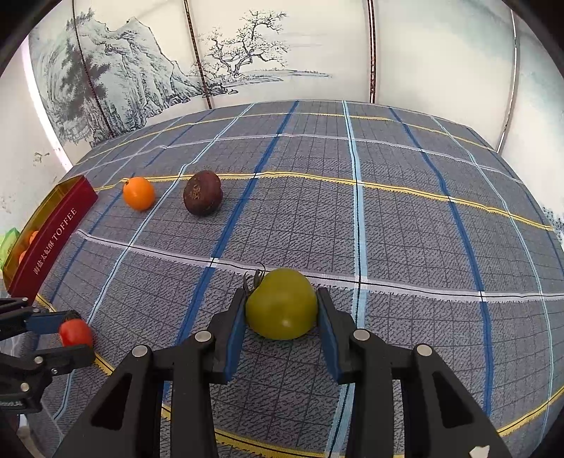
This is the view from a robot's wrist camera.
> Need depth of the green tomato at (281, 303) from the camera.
9.5 centimetres
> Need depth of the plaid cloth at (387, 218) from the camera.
16.4 centimetres
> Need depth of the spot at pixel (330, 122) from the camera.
30.7 centimetres
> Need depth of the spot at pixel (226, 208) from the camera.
19.4 centimetres
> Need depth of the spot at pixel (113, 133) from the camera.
63.2 centimetres
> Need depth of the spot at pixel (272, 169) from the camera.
22.5 centimetres
